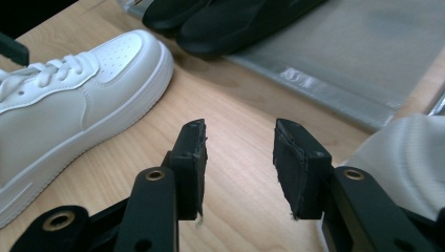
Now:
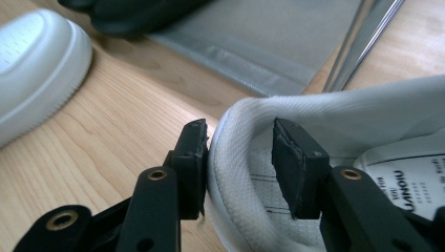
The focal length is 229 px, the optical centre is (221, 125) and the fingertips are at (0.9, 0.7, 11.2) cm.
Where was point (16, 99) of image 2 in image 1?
[111, 106]
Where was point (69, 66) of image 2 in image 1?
[156, 80]
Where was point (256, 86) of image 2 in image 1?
[342, 108]
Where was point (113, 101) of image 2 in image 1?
[194, 114]
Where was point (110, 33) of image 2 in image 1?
[195, 52]
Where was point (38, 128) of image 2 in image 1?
[120, 135]
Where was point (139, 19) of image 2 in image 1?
[222, 40]
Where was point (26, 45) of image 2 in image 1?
[128, 59]
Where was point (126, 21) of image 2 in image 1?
[212, 42]
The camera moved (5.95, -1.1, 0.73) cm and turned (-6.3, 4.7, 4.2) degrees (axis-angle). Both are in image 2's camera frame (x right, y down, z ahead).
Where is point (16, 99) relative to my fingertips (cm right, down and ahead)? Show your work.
Match in image 1: (111, 106)
Lens distortion: small
Without the rotation = (111, 106) rotated by (6.3, -4.7, -4.2) degrees = (83, 88)
Disparity in x = 83 − 16 = 67 px
Pixels from centre = 83 − 221 = -138 px
Depth = (focal length × move right − pixels from centre × move ahead) ÷ disparity = (229 × 5.95 − (-138) × 0.73) ÷ 67 = (1362.55 − (-100.74)) ÷ 67 = 1463.29 ÷ 67 = 21.8 cm
Right of the camera ≈ -19.8 cm
Down from the camera ≈ -2.6 cm
Offset = (right, down, depth) − fingertips = (-19.8, -2.6, 21.8) − (0.9, 0.7, 11.2) = (-20.7, -3.3, 10.6) cm
Is that point where the fingertips would close? no
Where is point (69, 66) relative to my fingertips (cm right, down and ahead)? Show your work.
Match in image 1: (156, 80)
Lens distortion: small
Without the rotation = (156, 80) rotated by (6.3, -4.7, -4.2) degrees = (129, 57)
Disparity in x = 129 − 69 = 60 px
Pixels from centre = 129 − 221 = -92 px
Depth = (focal length × move right − pixels from centre × move ahead) ÷ disparity = (229 × 5.95 − (-92) × 0.73) ÷ 60 = (1362.55 − (-67.16)) ÷ 60 = 1429.71 ÷ 60 = 23.8 cm
Right of the camera ≈ -16.0 cm
Down from the camera ≈ -6.2 cm
Offset = (right, down, depth) − fingertips = (-16.0, -6.2, 23.8) − (0.9, 0.7, 11.2) = (-16.9, -6.9, 12.6) cm
Is that point where the fingertips would close? no
